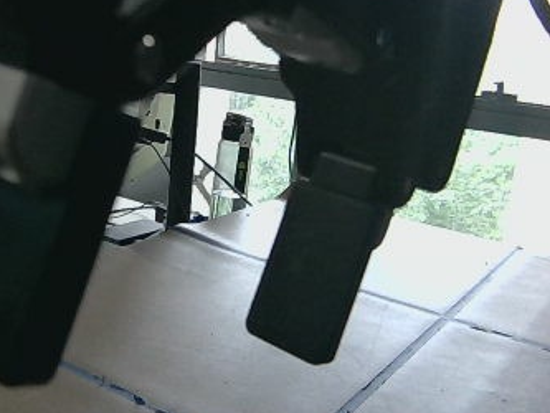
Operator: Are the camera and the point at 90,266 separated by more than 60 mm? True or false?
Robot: True
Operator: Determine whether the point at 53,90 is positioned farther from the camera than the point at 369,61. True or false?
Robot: False
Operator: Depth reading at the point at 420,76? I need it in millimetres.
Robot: 196 mm
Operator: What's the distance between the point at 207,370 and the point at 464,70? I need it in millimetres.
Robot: 545 mm
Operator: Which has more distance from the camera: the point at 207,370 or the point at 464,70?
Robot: The point at 207,370
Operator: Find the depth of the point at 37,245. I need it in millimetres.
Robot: 123 mm
